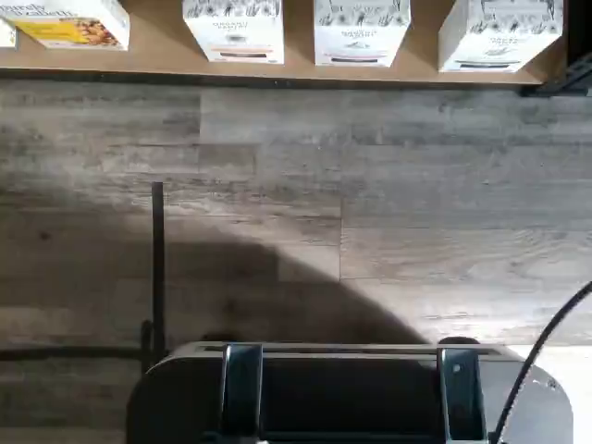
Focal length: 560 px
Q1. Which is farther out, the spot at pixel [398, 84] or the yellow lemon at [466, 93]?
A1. yellow lemon not found

